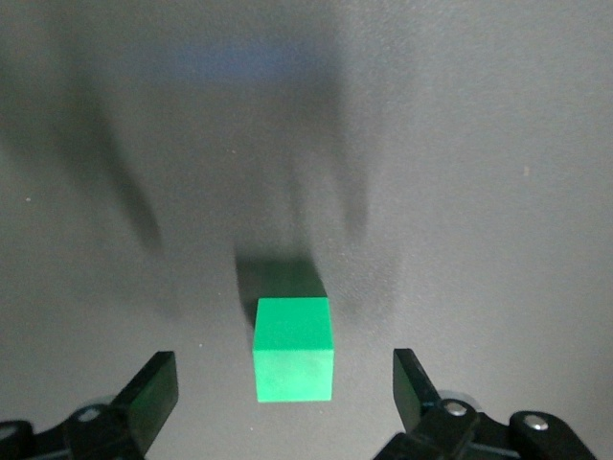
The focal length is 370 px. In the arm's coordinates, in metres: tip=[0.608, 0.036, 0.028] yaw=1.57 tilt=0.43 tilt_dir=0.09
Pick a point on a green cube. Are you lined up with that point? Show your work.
Green cube: pixel (294, 348)
Where the gripper would land: (286, 373)
Offset right in the image ≈ 0.004 m
Offset up in the image ≈ 0.014 m
Image right, in the arm's axes = (cos(yaw), sin(yaw)) = (cos(1.57), sin(1.57)) = (0.001, 1.000)
Image up, in the arm's axes = (-sin(yaw), cos(yaw)) = (-1.000, 0.001)
Move = offset right × image right + offset up × image up = 0.004 × (0.001, 1.000) + 0.014 × (-1.000, 0.001) = (-0.014, 0.004) m
Target = tip + move = (0.608, 0.036) + (-0.014, 0.004) = (0.594, 0.040) m
Distance to move = √((-0.014)² + 0.004²) = 0.015 m
Lined up (within 0.02 m)? 0.015 < 0.02, so yes
